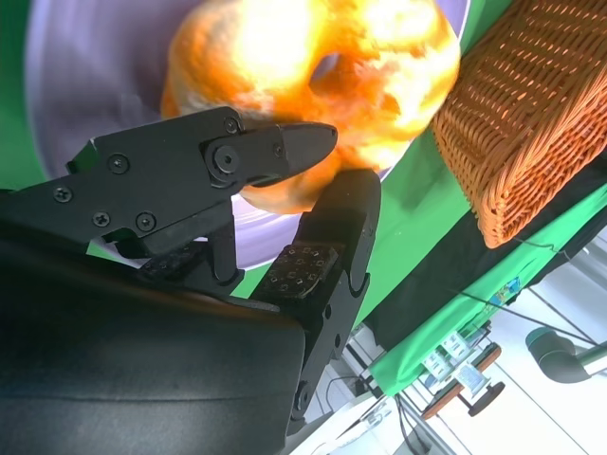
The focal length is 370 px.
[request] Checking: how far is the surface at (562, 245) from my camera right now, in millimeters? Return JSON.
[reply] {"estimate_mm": 921}
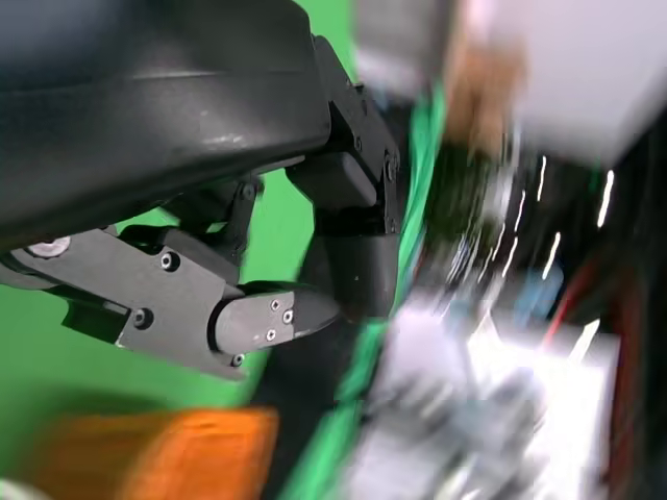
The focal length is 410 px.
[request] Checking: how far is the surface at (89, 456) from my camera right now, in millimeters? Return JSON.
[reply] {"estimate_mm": 232}
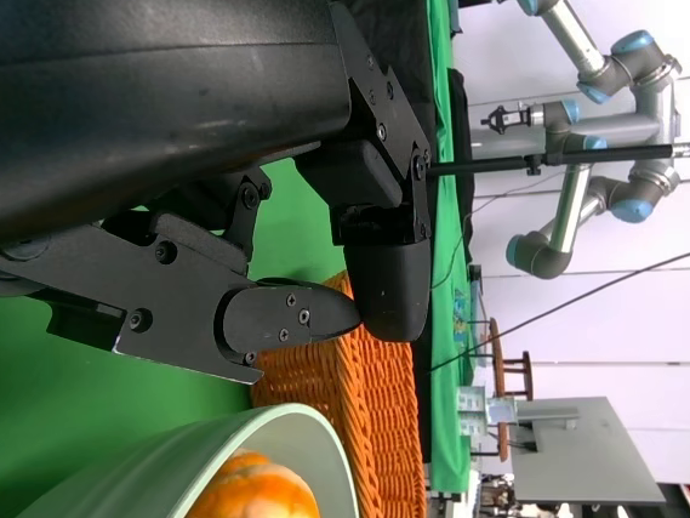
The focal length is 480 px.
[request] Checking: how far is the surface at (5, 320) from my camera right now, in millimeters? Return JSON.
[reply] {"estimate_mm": 170}
